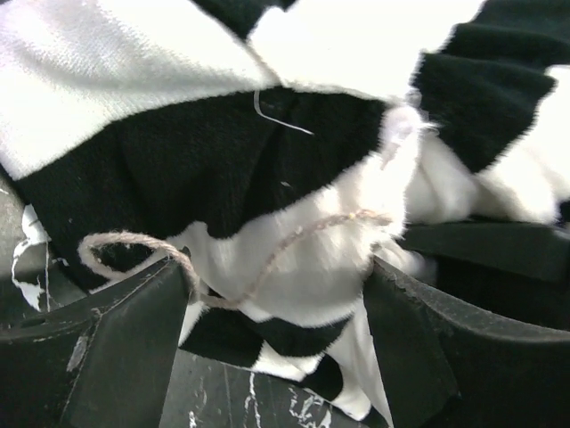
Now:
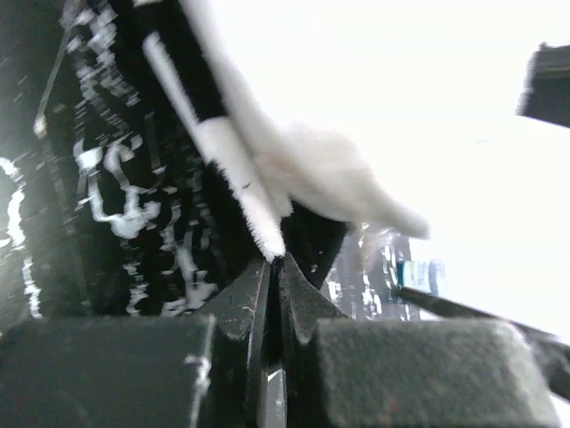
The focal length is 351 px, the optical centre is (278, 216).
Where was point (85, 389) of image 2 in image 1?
on the gripper
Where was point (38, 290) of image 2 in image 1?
[259, 414]
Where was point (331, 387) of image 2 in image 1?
on the gripper
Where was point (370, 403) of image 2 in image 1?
on the gripper
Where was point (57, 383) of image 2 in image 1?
on the gripper
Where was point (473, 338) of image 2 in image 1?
on the gripper
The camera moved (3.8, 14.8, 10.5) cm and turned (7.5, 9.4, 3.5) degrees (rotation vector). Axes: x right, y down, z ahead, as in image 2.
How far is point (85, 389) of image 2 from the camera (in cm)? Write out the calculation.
Match in image 1: it moves with the camera, so can't triangulate
Depth ~ 3.0 cm
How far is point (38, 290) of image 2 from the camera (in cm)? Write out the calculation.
Match in image 1: (259, 414)
Lens distortion: small
With the camera's turn undone = (259, 414) rotated by (-7.5, -9.4, -3.5) degrees = (211, 488)
Parallax in y = 488 - 290 = 198 px
Pixels from centre = 488 - 216 = 272 px
Depth = (focal length * move down - pixels from centre * move ahead) / parallax = (351 * 14.8 - 272 * 10.5) / 198 = (5194.8 - 2856) / 198 = 2338.8 / 198 = 11.8 cm
